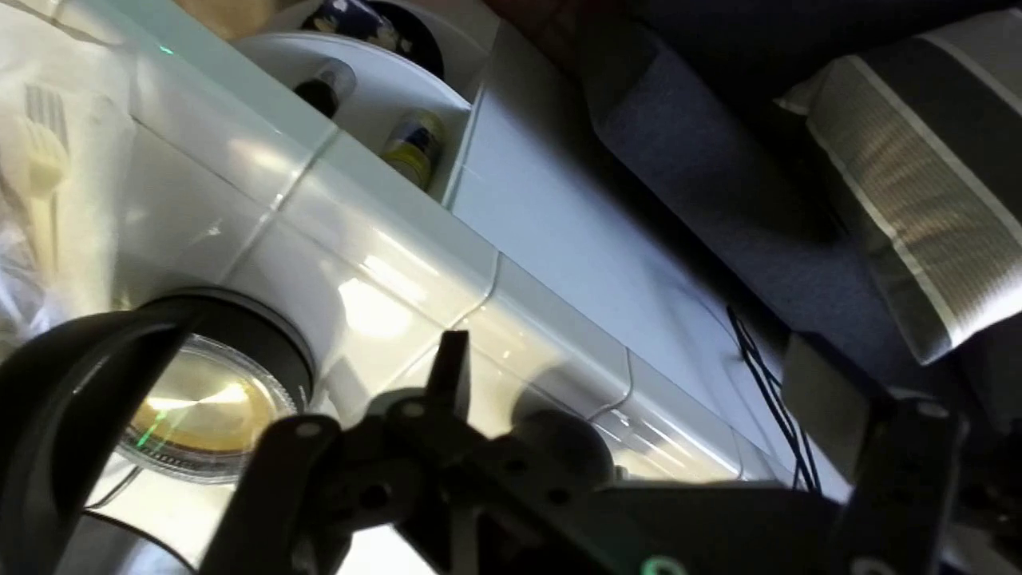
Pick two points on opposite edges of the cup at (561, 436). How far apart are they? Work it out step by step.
Real size: about 8.8 cm
Edges: (526, 413), (614, 472)
Size in the image = sqrt((614 - 526)^2 + (472 - 413)^2) = 106 px
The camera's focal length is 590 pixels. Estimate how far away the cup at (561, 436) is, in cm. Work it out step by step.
Distance = focal length * real size / size in the image = 590 * 8.8 / 106 = 49.0 cm
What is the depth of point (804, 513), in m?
0.089
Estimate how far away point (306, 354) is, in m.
0.467
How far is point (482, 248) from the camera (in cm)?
45.7
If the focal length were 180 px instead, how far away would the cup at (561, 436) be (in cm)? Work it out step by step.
Distance = focal length * real size / size in the image = 180 * 8.8 / 106 = 14.9 cm
